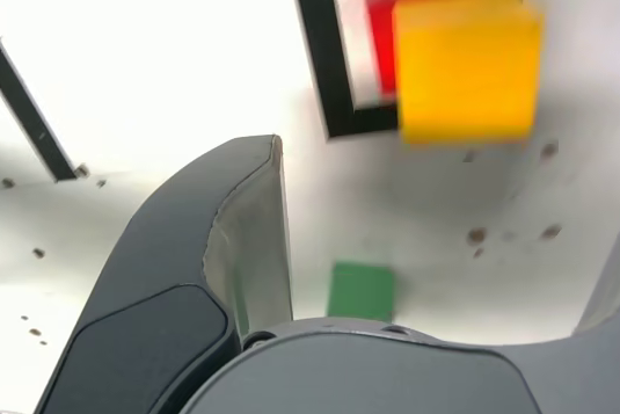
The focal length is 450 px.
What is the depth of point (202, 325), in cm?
6.9
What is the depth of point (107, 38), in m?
0.240
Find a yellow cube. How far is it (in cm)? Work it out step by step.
Position in the image: (467, 44)
Edge pixels: (397, 66), (539, 58)
Span in the image = √((539 − 397)² + (66 − 58)²) = 142 px
Real span ≈ 4.0 cm
Depth = focal length × real span / span in the image = 450 × 4.0 / 142 = 12.7 cm
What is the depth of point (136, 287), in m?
0.076
